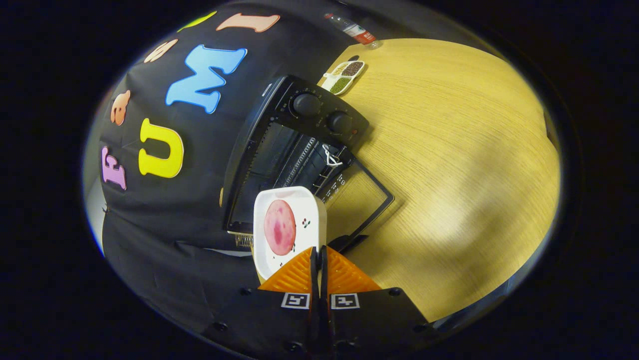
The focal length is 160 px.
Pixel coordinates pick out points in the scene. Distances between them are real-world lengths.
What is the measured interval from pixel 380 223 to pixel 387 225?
13mm

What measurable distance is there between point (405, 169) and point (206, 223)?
1012 mm

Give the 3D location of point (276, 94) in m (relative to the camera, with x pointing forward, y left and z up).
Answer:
(0.166, 0.058, 0.130)

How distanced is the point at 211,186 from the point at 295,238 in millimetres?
728

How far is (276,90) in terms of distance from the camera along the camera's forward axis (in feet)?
0.529

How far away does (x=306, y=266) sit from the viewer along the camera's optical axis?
4.22 inches

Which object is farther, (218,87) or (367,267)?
(218,87)

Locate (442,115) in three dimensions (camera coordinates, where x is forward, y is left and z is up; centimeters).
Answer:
(17.3, -17.5, 12.1)

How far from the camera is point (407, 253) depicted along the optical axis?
0.624 feet

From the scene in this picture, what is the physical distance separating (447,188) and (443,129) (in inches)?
3.88

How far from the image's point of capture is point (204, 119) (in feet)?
1.596

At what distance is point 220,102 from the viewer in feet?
1.551

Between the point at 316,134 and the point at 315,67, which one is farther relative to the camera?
the point at 315,67

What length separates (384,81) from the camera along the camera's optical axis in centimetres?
25.8

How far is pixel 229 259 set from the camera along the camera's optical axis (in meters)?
0.747

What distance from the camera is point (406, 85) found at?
21.9 cm

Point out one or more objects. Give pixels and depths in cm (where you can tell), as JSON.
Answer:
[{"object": "white plate", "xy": [309, 207]}, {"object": "small divided dish", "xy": [344, 75], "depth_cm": 34.7}, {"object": "wooden table", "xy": [450, 150], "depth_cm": 16.7}, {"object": "toaster oven", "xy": [300, 140]}]

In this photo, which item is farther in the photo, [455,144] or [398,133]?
[398,133]
